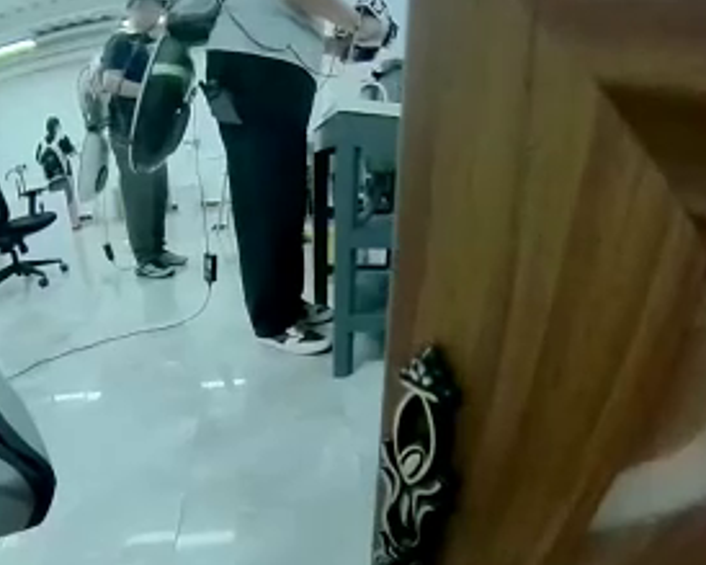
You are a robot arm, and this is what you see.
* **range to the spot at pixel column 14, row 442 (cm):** 10.2
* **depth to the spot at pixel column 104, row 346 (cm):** 143.1
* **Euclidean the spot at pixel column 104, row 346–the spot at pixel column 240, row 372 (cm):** 67.9
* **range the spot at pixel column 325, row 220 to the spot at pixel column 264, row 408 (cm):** 96.4
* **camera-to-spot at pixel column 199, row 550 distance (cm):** 58.6
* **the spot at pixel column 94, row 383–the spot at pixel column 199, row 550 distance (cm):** 86.1
